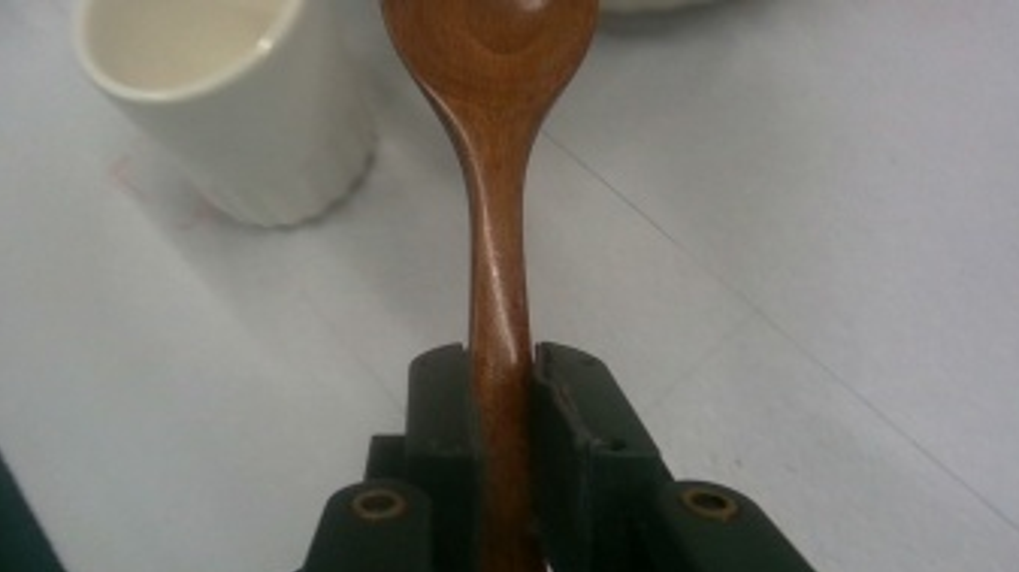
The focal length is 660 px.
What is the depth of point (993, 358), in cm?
16.6
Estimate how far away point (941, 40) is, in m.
0.19
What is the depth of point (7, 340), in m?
0.23
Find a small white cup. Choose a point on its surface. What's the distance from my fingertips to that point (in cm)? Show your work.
Where the fingertips would meet: pixel (495, 400), depth ~ 11.2 cm
Small white cup: pixel (225, 71), depth ~ 15.1 cm
Forward = object depth - fingertip depth = 15.1 - 11.2 = 3.9 cm
Right of the fingertips ~ -5.9 cm
Down from the fingertips ~ -7.4 cm
Distance = sqrt(forward**2 + right**2 + down**2) = sqrt(3.9**2 + (-5.9)**2 + (-7.4)**2) = 10.2 cm
